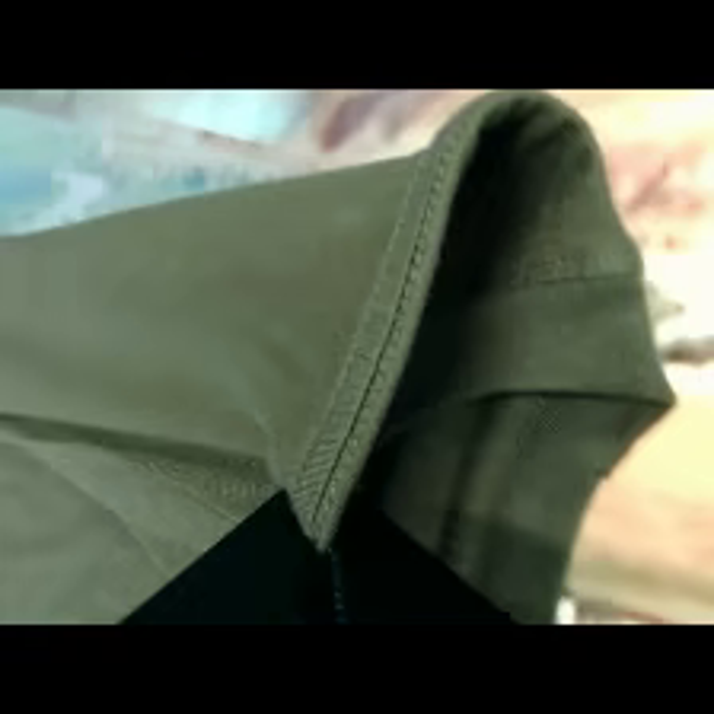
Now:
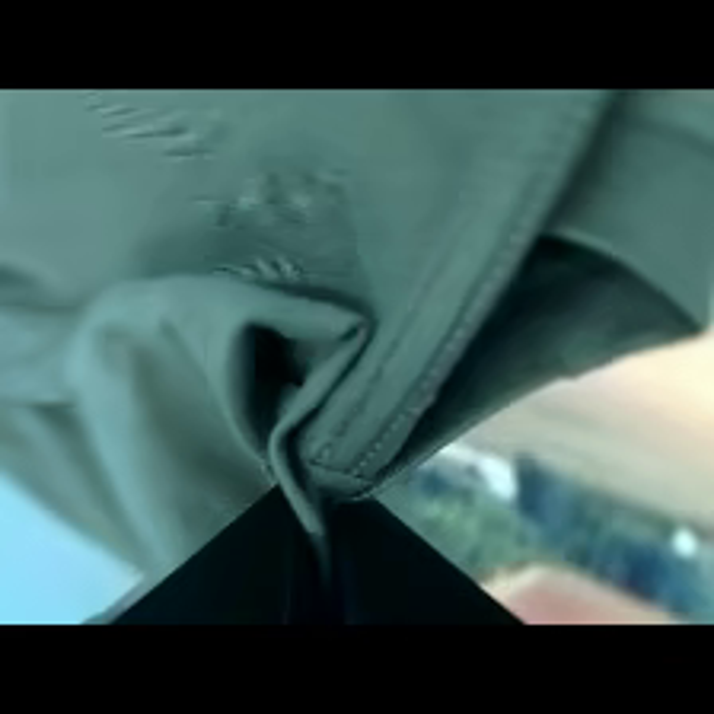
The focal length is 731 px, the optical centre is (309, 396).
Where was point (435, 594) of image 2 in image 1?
on the gripper
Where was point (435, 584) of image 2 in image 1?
on the gripper
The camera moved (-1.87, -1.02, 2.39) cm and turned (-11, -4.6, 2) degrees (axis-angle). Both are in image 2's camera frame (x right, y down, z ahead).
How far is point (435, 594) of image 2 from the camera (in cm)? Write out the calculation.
Match in image 1: it moves with the camera, so can't triangulate
Depth ≈ 13.2 cm
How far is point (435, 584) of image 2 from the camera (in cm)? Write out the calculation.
Match in image 1: it moves with the camera, so can't triangulate
Depth ≈ 13.5 cm
